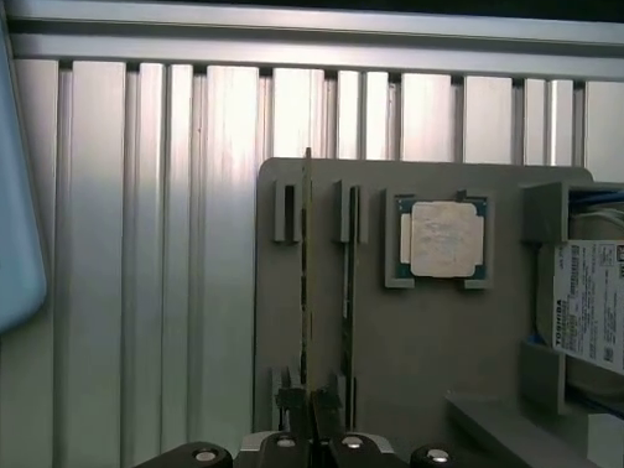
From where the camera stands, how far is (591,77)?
1.065 feet

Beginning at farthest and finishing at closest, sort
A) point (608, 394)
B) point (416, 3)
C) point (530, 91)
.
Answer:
1. point (416, 3)
2. point (530, 91)
3. point (608, 394)

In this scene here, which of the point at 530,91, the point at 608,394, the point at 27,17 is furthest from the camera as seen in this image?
the point at 530,91

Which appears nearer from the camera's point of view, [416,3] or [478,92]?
[478,92]

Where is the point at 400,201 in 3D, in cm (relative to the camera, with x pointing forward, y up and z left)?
(28.7, 1.9, -5.1)

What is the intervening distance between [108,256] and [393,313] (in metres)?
0.17

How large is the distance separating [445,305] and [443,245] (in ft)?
0.13

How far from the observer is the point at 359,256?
29.3cm

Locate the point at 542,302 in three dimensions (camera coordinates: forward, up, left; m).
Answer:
(0.295, -0.041, -0.136)

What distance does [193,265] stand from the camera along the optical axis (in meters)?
0.29

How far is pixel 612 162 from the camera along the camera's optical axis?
0.32 metres

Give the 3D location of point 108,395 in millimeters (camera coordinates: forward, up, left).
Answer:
(278, -96, 120)

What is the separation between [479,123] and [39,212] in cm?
27.3

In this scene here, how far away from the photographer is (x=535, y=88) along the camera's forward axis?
0.32 m

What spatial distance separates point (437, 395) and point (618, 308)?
0.364ft

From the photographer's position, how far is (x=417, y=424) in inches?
11.62

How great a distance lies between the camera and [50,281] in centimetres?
27.6

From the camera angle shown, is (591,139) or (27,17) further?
(591,139)

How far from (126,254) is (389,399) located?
17.9 cm

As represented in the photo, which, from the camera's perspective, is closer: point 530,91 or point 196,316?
point 196,316

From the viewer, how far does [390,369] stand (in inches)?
11.58

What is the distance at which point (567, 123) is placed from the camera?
321 mm

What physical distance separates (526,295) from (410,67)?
0.16 meters
